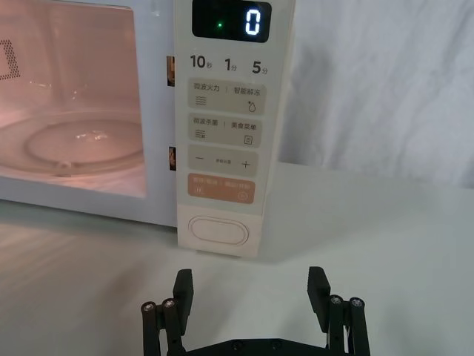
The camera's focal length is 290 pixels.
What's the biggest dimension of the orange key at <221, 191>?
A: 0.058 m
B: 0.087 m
A
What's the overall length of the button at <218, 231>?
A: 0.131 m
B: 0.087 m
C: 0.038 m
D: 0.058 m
D
